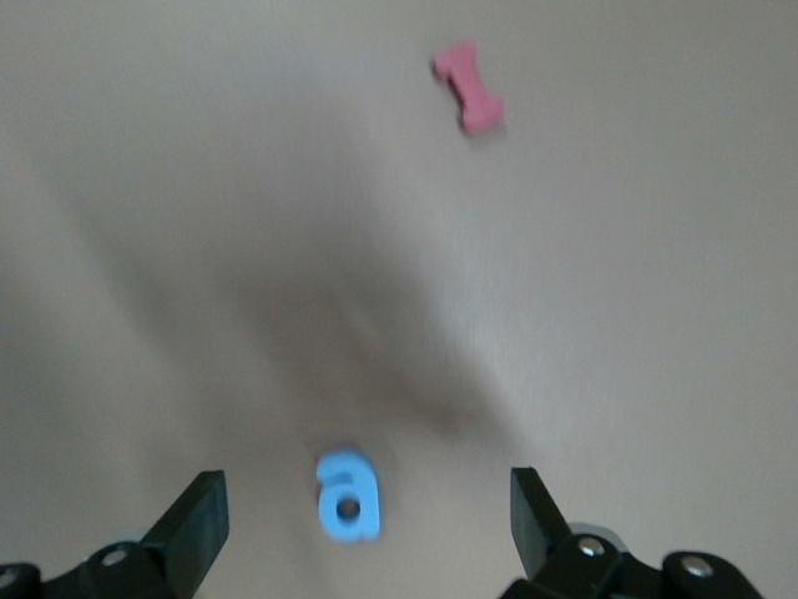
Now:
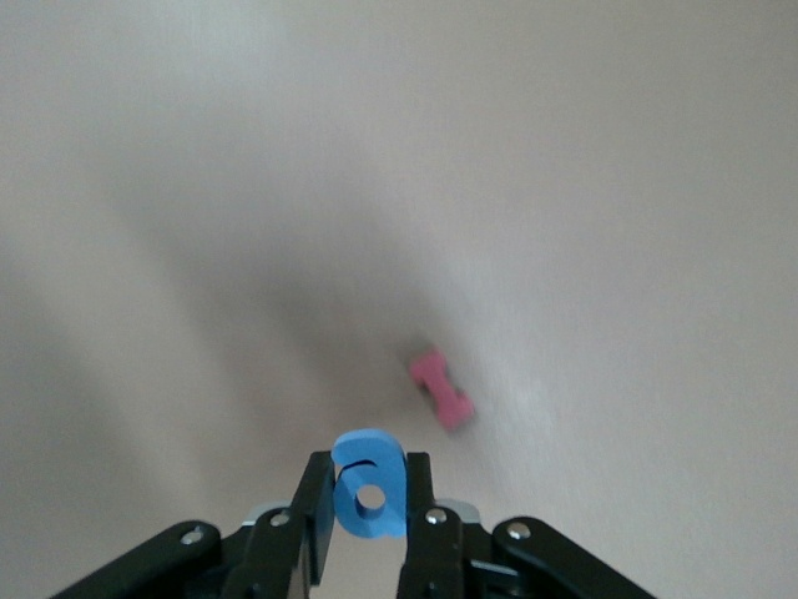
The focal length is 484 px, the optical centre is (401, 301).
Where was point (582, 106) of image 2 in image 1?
out of view
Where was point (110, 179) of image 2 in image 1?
out of view
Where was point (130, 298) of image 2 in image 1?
out of view
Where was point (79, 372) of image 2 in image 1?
[33, 51]
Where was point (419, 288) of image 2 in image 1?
out of view
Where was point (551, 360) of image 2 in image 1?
[591, 80]
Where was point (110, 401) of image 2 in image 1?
[73, 89]
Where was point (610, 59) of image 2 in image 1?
out of view
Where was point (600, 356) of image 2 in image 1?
[644, 80]
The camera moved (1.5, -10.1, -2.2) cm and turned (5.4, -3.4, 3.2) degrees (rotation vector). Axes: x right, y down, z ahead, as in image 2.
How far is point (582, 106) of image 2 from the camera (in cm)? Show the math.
In image 1: out of view, so can't triangulate
Depth by eye ≈ 22.1 cm
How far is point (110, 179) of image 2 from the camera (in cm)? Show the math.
In image 1: out of view, so can't triangulate
Depth by eye ≈ 22.2 cm
